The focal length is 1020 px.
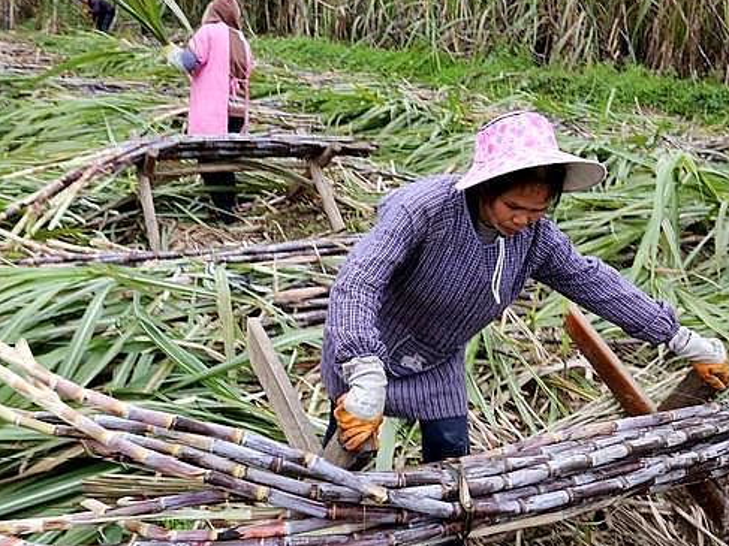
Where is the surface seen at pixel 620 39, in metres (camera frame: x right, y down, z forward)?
(1.39, -1.27, 5.50)

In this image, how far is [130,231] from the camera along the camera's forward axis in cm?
314

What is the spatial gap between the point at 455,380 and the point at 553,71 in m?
4.02

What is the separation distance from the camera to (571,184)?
143 cm

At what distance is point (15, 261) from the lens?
7.99ft

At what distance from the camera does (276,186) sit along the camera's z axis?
3.55 m

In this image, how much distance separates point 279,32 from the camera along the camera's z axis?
27.3 feet

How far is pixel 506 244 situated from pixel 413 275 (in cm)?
14

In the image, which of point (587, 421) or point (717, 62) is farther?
point (717, 62)

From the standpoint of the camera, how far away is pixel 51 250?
2.56 metres

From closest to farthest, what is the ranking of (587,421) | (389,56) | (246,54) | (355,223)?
(587,421) → (355,223) → (246,54) → (389,56)

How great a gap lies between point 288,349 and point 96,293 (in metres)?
0.40

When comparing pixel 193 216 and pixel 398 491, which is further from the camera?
pixel 193 216

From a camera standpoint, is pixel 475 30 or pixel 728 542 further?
pixel 475 30

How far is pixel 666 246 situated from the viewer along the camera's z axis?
254 centimetres

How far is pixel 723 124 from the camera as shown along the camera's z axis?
4.30 meters

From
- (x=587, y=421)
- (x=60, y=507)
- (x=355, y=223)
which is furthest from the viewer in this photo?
(x=355, y=223)

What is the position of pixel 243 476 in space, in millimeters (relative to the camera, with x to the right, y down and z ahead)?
(-135, 226, 1140)

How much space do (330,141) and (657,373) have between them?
4.71 feet

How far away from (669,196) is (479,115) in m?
1.66

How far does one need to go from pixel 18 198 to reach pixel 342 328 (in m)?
1.87

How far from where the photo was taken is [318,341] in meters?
2.11

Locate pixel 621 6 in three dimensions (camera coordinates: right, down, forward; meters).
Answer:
(1.35, -1.40, 5.33)
